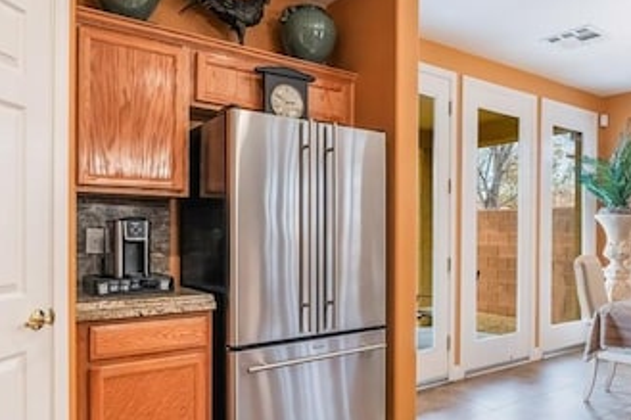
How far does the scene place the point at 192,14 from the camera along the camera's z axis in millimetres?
2997

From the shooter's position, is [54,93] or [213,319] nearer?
[54,93]

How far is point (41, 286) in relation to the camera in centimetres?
174

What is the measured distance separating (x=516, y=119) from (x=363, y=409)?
3.22m

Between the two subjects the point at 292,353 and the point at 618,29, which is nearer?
the point at 292,353

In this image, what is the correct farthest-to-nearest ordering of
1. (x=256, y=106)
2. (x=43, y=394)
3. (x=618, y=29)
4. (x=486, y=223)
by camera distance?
1. (x=486, y=223)
2. (x=618, y=29)
3. (x=256, y=106)
4. (x=43, y=394)

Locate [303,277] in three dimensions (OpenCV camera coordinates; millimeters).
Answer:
(-50, 336, 2489)

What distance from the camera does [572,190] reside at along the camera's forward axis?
17.2 feet

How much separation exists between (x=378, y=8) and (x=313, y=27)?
1.31 ft

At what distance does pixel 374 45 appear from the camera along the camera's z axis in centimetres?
310

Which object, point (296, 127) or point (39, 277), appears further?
point (296, 127)

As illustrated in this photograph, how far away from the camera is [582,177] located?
5.10 m

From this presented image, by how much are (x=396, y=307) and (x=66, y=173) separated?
1801 millimetres

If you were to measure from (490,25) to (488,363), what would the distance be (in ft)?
8.99

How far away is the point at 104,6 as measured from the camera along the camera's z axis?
2.53 meters

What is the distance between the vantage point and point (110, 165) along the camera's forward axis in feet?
7.75

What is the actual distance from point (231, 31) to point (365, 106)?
0.89 meters

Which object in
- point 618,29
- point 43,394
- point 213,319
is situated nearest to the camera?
point 43,394

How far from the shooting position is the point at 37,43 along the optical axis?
1779mm

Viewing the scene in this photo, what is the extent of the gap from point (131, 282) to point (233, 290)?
510 mm

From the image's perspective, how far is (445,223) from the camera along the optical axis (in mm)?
4107

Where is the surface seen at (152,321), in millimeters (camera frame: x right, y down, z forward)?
(-682, 477, 2162)

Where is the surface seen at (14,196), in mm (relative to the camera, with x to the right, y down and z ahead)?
(-939, -34, 1656)
